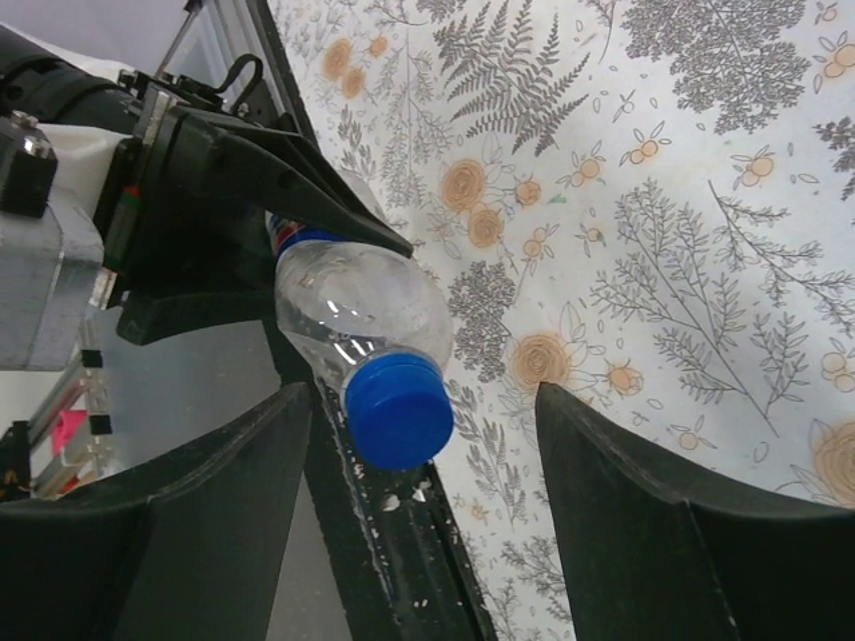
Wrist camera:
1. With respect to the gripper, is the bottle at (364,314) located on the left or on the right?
Left
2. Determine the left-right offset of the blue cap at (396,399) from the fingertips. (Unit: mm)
Left: 7 mm
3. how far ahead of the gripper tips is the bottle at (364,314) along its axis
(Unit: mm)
33 mm
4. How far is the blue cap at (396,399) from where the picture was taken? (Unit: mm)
145 mm
